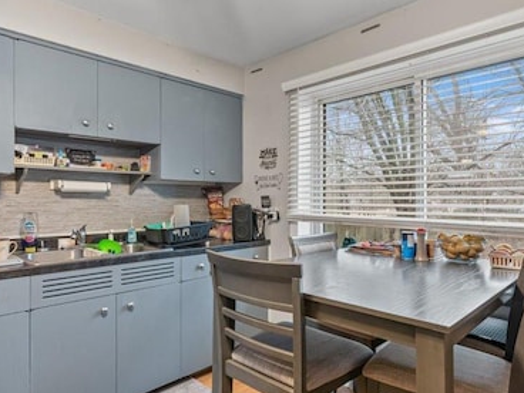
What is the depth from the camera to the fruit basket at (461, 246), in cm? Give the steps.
Edges: (438, 246), (484, 248)
Physical size across the view ≈ 22.8 cm
Size in pixels = √((484 - 438)² + (248 - 246)²) = 46 px
Focal length ≈ 370 px
Depth = focal length × physical size / size in pixels = 370 × 22.8 / 46 = 183.4 cm
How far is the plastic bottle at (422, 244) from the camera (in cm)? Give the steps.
Edges: (421, 227), (422, 261)
Physical size across the view ≈ 17.3 cm
Size in pixels = √((422 - 421)² + (261 - 227)²) = 34 px
Depth = focal length × physical size / size in pixels = 370 × 17.3 / 34 = 188.3 cm
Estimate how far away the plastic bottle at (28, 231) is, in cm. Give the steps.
Edges: (26, 212), (27, 250)
Physical size across the view ≈ 24.5 cm
Size in pixels = √((27 - 26)² + (250 - 212)²) = 38 px
Depth = focal length × physical size / size in pixels = 370 × 24.5 / 38 = 238.6 cm
